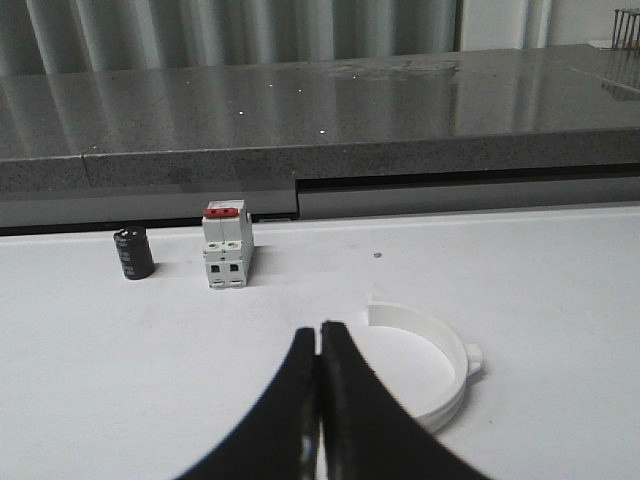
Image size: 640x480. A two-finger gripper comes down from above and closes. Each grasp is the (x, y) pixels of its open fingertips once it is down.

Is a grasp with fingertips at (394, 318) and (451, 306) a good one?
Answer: No

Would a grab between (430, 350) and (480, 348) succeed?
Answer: Yes

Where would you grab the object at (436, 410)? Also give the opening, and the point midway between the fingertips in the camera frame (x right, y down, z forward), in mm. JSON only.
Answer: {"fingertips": [[432, 357], [485, 348]], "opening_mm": 41, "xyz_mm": [106, 93, 367]}

